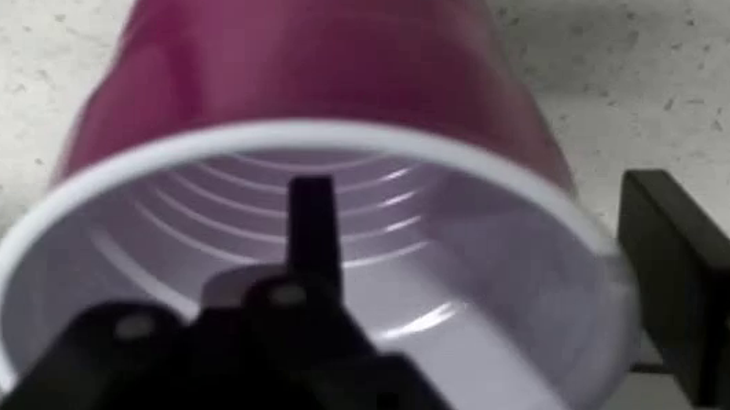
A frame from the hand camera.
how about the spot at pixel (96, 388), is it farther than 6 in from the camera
No

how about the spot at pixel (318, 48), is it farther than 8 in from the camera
No

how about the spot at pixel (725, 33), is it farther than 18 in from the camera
No

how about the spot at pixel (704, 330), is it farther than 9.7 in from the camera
No

